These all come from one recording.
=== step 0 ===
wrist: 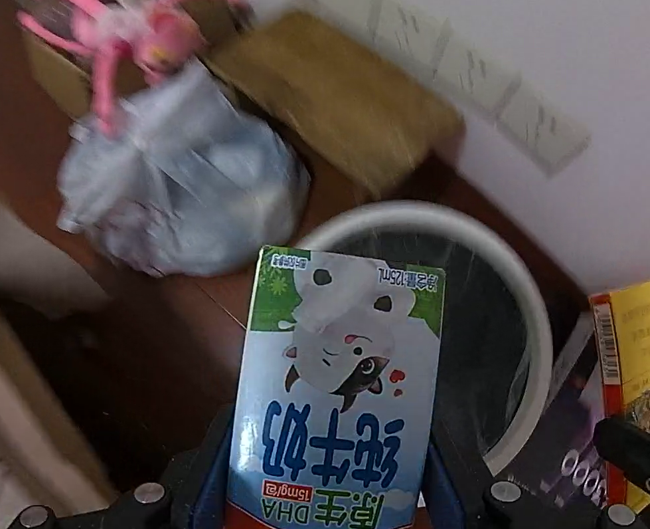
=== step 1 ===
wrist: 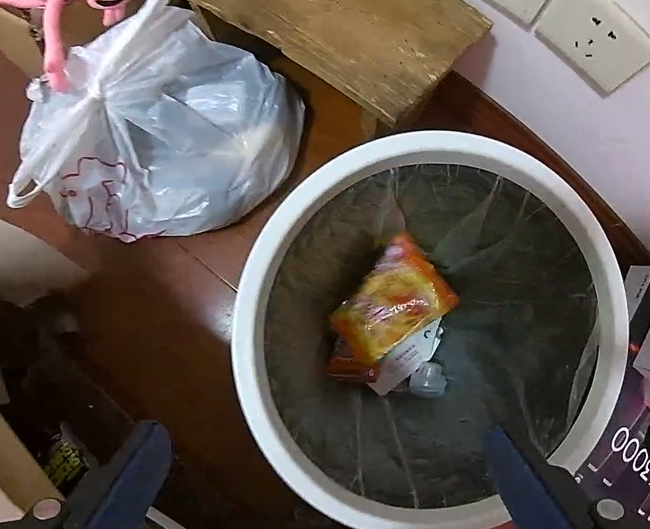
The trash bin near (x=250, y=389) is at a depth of 0.212m.
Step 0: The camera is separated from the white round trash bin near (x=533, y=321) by 0.319m.
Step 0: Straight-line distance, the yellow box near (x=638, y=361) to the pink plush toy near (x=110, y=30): 0.669m.
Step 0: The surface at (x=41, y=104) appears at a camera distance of 0.696m.
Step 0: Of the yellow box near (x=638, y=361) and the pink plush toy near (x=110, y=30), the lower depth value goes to the yellow box.
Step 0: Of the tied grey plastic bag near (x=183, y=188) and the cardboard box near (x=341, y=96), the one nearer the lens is the cardboard box.
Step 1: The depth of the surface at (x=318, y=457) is 0.234m.
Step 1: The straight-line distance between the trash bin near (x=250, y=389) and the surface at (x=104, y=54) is 0.390m.
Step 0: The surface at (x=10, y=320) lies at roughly 0.402m from the camera.
